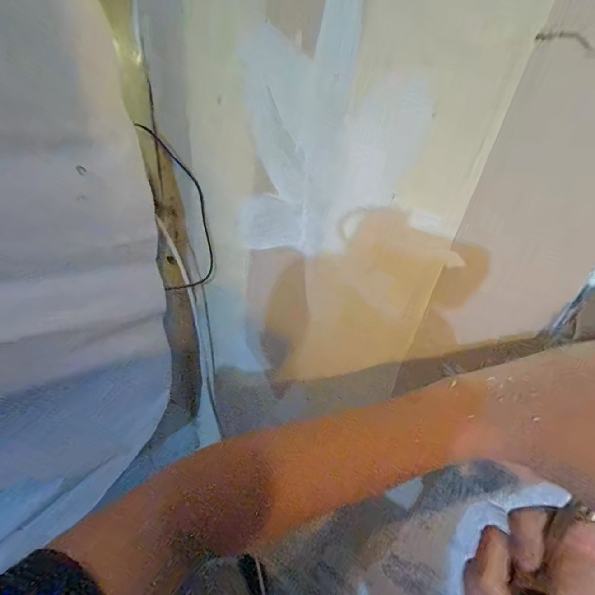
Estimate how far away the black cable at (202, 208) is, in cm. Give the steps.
Opposite edges: (144, 125), (177, 290)
Physical size ≈ 21.4 cm
Apparent size = √((177 − 144)² + (290 − 125)²) = 168 px
Focal length ≈ 320 px
Depth = focal length × physical size / apparent size = 320 × 21.4 / 168 = 40.8 cm
